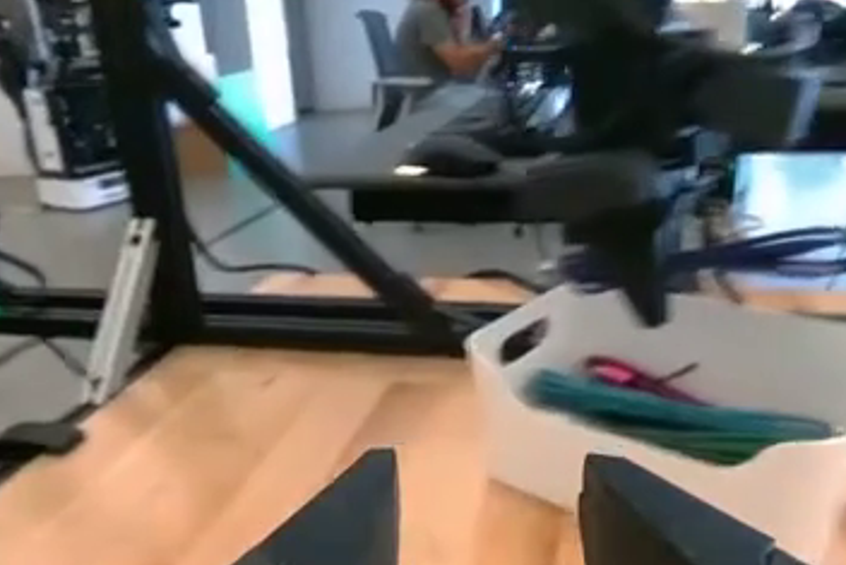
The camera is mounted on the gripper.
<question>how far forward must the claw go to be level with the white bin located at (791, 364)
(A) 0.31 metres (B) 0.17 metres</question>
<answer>(A)</answer>
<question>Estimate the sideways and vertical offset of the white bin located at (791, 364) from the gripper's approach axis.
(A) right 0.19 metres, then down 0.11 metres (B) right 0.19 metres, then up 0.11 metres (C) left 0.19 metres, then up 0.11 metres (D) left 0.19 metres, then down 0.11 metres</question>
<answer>(A)</answer>
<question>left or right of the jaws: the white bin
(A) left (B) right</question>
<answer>(B)</answer>
